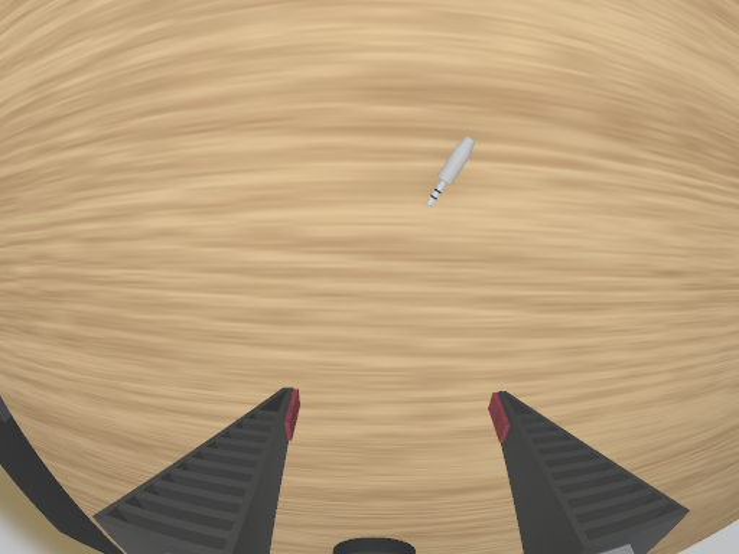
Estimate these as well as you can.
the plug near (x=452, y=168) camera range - 15 cm.
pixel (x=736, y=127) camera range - 14 cm.
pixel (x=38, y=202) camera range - 17 cm.
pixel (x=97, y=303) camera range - 20 cm.
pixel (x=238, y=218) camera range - 17 cm.
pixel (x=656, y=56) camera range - 13 cm.
